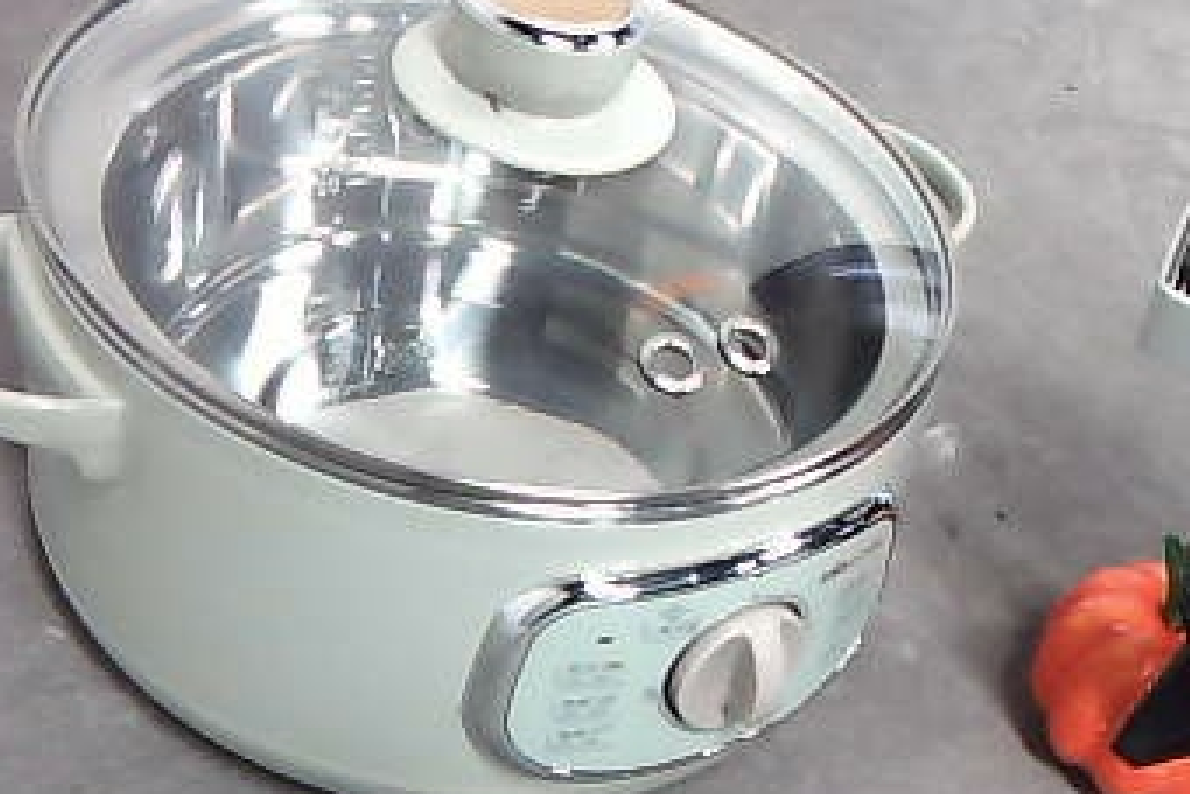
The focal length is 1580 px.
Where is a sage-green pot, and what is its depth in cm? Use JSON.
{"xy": [383, 599], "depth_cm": 36.1}
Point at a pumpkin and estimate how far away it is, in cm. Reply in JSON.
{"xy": [1097, 701], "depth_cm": 48.6}
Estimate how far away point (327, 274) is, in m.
0.491
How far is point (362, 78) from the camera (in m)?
0.461
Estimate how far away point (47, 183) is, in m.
0.363
